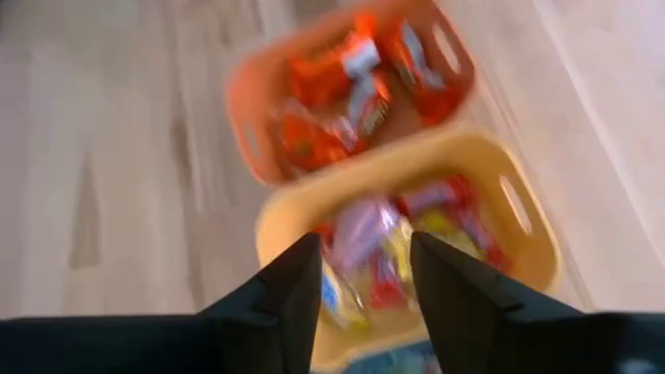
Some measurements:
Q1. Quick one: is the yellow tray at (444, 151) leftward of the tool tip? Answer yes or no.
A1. No.

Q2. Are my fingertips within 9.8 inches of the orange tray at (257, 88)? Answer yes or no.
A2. Yes.

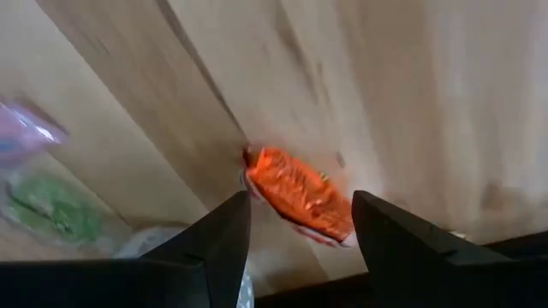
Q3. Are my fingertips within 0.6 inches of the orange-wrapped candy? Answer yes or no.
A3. No.

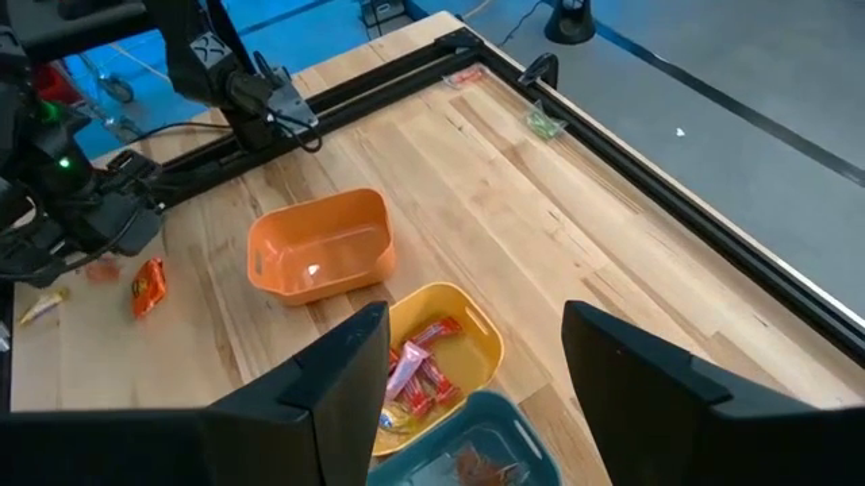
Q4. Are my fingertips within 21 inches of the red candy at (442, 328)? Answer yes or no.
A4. Yes.

